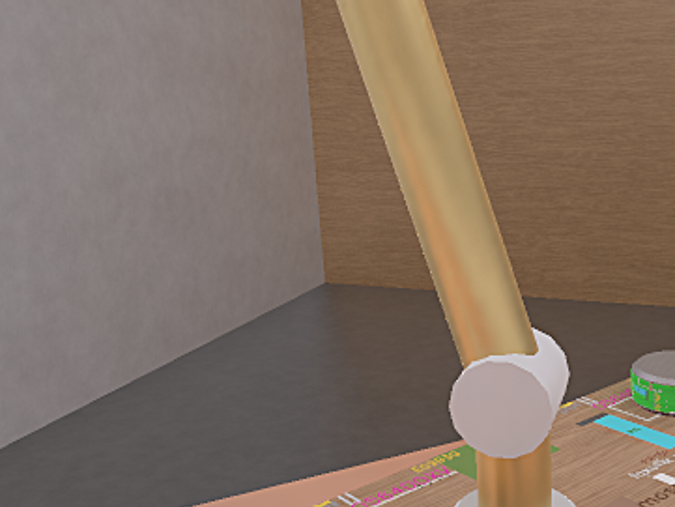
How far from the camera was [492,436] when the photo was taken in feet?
1.869

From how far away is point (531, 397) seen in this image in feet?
1.820

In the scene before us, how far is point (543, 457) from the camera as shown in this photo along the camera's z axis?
0.586 meters

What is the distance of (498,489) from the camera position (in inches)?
23.15

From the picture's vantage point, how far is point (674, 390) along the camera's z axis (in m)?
0.806

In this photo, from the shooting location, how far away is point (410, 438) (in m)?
2.808

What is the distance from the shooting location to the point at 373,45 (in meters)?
0.552
